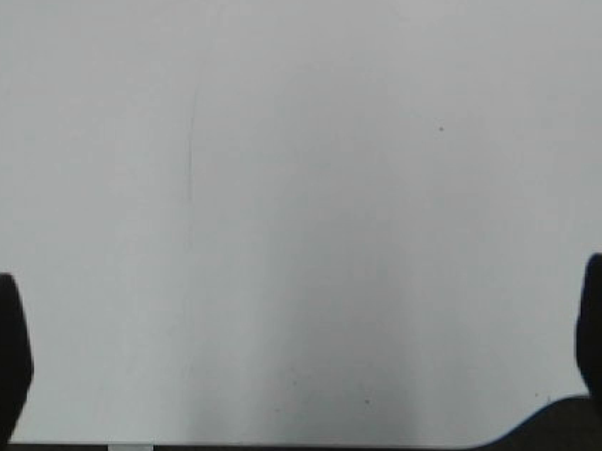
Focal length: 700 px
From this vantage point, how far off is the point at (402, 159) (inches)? Depth: 14.2 inches.
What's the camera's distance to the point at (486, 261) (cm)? 34.5 centimetres.
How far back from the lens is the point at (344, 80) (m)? Close to 0.373 metres.
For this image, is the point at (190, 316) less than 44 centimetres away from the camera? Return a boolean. true
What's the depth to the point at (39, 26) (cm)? That's 37.4 centimetres.
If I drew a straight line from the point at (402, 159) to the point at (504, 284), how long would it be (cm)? I get 7.9 centimetres.
